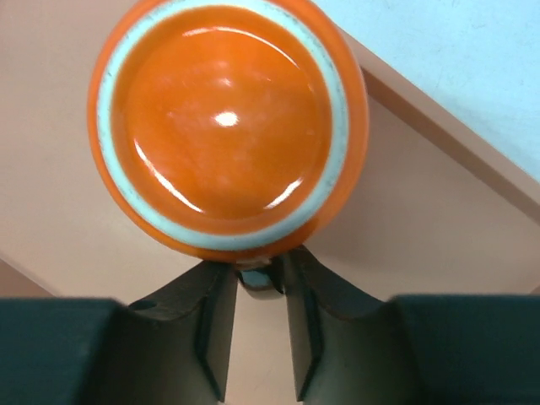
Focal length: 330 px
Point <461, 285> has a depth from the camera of 18.7 centimeters.
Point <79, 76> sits 17.9 centimeters from the camera.
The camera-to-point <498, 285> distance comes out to 18.5 centimeters.
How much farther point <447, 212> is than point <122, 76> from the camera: 8.1 centimeters.
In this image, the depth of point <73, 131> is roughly 18.6 centimeters.
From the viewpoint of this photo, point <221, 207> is 10.3 centimeters away.
